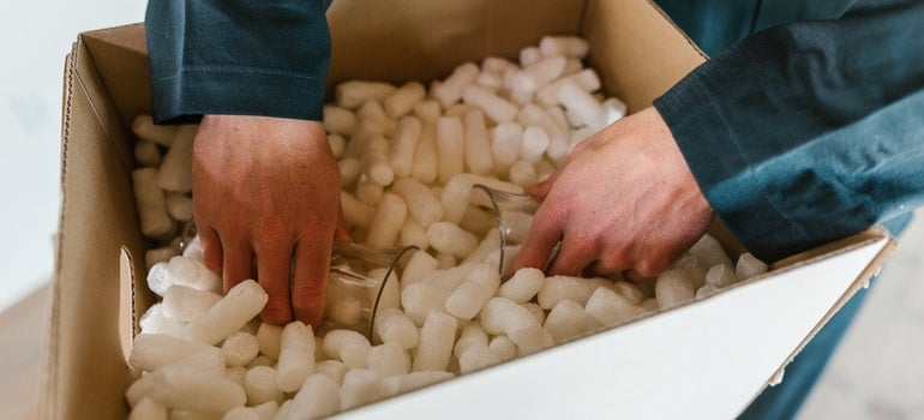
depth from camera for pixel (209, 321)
26.2in.
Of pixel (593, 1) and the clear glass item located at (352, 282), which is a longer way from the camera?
Pixel (593, 1).
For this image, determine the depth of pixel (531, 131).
33.1in.
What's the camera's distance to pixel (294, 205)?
27.7in.
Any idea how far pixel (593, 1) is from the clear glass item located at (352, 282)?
12.2in.
